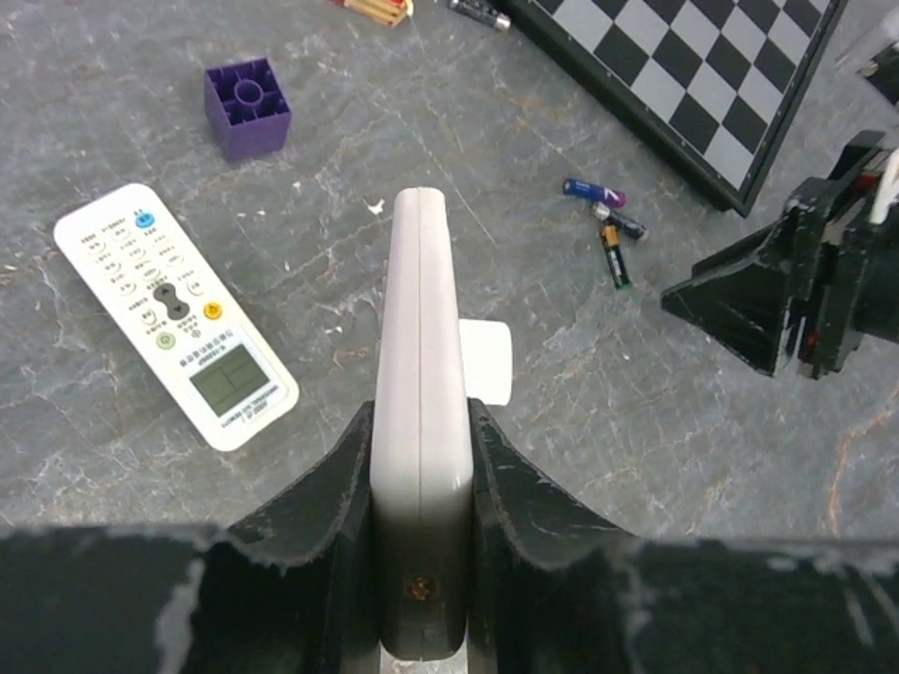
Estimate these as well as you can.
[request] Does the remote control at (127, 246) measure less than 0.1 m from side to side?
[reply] yes
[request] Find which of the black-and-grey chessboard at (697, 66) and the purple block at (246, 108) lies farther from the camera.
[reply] Farther: the black-and-grey chessboard
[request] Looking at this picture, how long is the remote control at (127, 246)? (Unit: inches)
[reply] 5.1 in end to end.
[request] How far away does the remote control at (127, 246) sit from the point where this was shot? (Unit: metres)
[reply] Roughly 0.278 m from the viewpoint.
